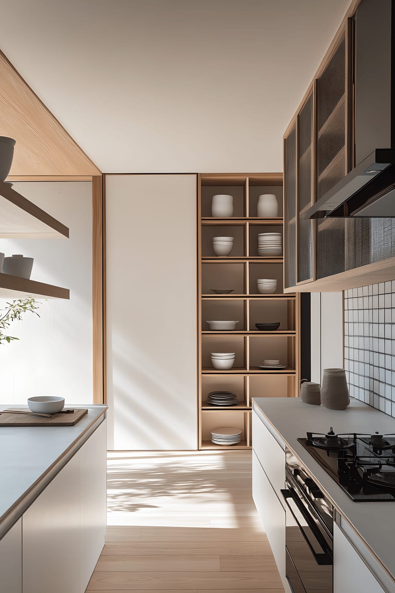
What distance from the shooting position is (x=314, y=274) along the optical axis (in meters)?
2.48

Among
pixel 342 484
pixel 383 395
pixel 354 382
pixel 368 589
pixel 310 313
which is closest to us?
pixel 368 589

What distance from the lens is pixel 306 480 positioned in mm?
1694

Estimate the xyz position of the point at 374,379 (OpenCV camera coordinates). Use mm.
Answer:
(955, 445, 2697)

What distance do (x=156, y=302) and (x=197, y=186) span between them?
1129 millimetres

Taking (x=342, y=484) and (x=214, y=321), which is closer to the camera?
(x=342, y=484)

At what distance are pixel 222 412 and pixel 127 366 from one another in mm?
1054

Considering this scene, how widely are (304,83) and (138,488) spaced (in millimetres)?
2909

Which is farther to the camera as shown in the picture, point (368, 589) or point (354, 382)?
point (354, 382)

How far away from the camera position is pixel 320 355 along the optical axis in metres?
3.93

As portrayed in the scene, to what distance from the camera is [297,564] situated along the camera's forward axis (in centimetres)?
181

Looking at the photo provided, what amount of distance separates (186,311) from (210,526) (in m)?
1.98

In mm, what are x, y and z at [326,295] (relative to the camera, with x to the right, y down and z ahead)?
(962, -5, 3719)

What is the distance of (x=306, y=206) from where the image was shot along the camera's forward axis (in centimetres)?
268

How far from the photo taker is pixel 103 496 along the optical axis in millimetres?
2585

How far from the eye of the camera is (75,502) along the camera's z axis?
1.95m

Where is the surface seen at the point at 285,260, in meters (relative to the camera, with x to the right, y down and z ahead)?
(0.58, -0.24, 3.30)

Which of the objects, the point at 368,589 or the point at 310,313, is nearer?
the point at 368,589

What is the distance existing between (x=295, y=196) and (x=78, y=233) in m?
2.32

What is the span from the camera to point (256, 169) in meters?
4.49

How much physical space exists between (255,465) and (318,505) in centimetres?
162

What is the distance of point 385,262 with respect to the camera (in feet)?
5.15

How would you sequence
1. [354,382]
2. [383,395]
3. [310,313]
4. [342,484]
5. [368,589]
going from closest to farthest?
[368,589] < [342,484] < [383,395] < [354,382] < [310,313]
